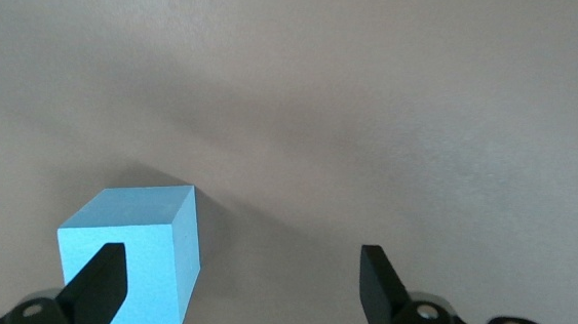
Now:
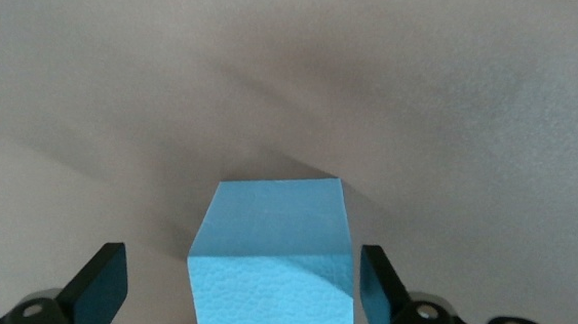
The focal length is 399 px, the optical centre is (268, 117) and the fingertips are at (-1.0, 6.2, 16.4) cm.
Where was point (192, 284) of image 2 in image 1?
[60, 249]
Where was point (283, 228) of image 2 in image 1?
[134, 212]
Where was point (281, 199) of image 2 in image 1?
[143, 197]
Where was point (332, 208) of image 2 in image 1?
[175, 201]
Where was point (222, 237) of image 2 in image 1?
[87, 217]
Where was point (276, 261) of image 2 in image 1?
[119, 230]
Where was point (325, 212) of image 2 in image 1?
[169, 203]
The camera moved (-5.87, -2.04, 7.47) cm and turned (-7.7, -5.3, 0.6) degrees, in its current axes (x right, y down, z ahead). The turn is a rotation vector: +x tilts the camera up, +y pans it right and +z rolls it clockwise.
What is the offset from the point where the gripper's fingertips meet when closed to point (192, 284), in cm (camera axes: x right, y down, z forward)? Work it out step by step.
Same point in image 1: (60, 249)
Lens distortion: small
With the camera's turn undone = (60, 249) rotated by (7.7, 5.3, -0.6) degrees = (112, 189)
Shift in y = 189 - 284 = -95 px
Pixels from centre = 189 - 117 = 72 px
Depth = (focal length * move down - pixels from centre * move ahead) / shift = (399 * (-2.04) - 72 * 7.47) / (-95) = (-813.96 - 537.84) / (-95) = -1351.8 / (-95) = 14.2 cm
Right of the camera = (x - centre x) * depth / focal length = (192 - 268) * 14.2 / 399 = -2.7 cm
Down from the camera = (y - centre y) * depth / focal length = (284 - 117) * 14.2 / 399 = 5.9 cm
From the fingertips = (right, down, depth) - fingertips = (-2.7, 5.9, 14.2) - (-1.0, 6.2, 16.4) = (-1.7, -0.3, -2.2) cm
Between the fingers? yes
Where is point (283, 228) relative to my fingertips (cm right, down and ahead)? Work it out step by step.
Same point in image 1: (134, 212)
Lens distortion: small
With the camera's turn undone = (134, 212) rotated by (7.7, 5.3, -0.6) degrees = (177, 156)
Shift in x = 177 - 283 = -106 px
Pixels from centre = 177 - 268 = -91 px
Depth = (focal length * move right - pixels from centre * move ahead) / shift = (399 * (-5.87) - (-91) * 7.47) / (-106) = (-2342.13 - (-679.77)) / (-106) = -1662.36 / (-106) = 15.7 cm
Right of the camera = (x - centre x) * depth / focal length = (283 - 268) * 15.7 / 399 = 0.6 cm
Down from the camera = (y - centre y) * depth / focal length = (228 - 117) * 15.7 / 399 = 4.4 cm
From the fingertips = (right, down, depth) - fingertips = (0.6, 4.4, 15.7) - (-1.0, 6.2, 16.4) = (1.6, -1.8, -0.7) cm
Between the fingers? no
